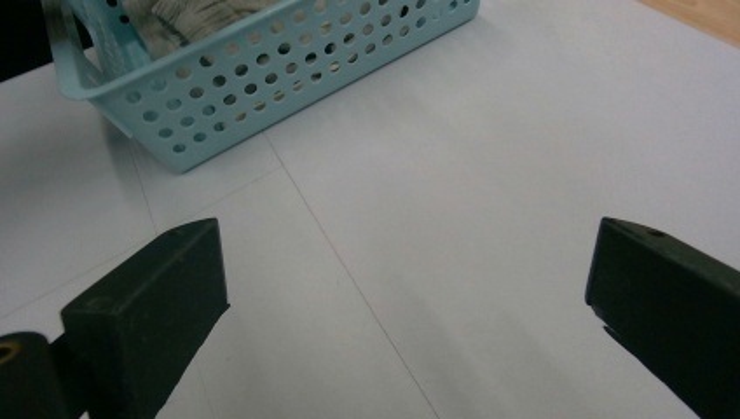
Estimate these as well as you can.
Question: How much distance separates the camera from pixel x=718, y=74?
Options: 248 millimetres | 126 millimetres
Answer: 248 millimetres

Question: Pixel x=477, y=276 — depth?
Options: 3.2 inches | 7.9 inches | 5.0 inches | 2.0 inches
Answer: 7.9 inches

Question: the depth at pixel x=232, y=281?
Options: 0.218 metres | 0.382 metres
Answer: 0.218 metres

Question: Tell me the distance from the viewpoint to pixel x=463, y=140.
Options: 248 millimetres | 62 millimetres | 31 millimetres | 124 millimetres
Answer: 248 millimetres

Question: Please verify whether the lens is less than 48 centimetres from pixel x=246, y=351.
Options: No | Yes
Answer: Yes

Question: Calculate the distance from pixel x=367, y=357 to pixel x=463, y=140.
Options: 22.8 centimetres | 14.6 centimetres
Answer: 14.6 centimetres

